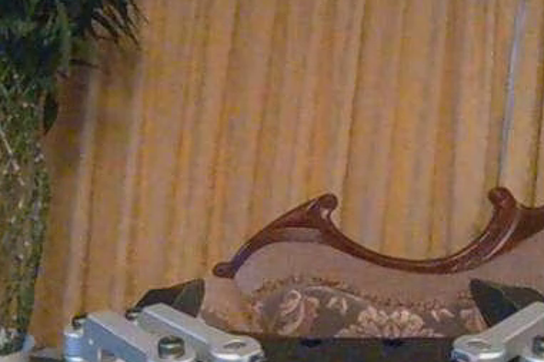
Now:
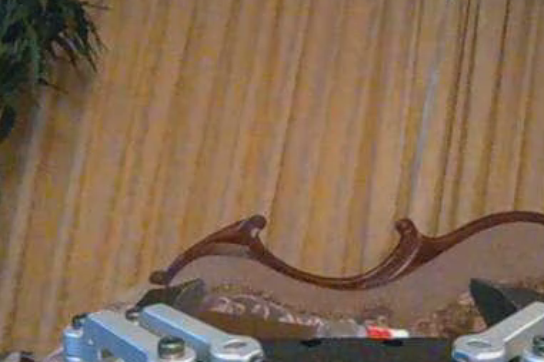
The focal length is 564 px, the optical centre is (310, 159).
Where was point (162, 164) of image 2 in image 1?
[221, 145]
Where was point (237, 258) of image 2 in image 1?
[308, 244]
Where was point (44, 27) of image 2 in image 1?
[78, 3]
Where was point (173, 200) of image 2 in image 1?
[236, 182]
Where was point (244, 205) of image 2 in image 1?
[314, 184]
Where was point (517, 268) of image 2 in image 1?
out of view
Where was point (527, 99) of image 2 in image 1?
out of view
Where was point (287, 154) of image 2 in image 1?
[357, 123]
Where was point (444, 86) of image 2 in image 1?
[534, 30]
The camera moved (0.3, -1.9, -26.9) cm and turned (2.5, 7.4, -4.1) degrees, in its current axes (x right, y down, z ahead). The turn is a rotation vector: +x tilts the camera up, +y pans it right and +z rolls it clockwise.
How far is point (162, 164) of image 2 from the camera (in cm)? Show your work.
Same point in image 1: (221, 145)
Lens distortion: small
Corrected for the turn = (221, 145) rotated by (-2.5, -7.4, 4.1) degrees = (145, 160)
Shift in x = 145 - 162 = -17 px
Pixels from centre = 145 - 310 = -165 px
Depth = (focal length * move right - pixels from centre * move ahead) / shift = (564 * 0.3 - (-165) * (-26.9)) / (-17) = (169.2 - 4438.5) / (-17) = -4269.3 / (-17) = 251.1 cm
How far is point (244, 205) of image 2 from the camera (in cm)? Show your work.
Same point in image 1: (314, 184)
Lens distortion: small
Corrected for the turn = (314, 184) rotated by (-2.5, -7.4, 4.1) degrees = (238, 207)
Shift in x = 238 - 244 = -6 px, too small to triangulate
Estimated depth: about 255.3 cm
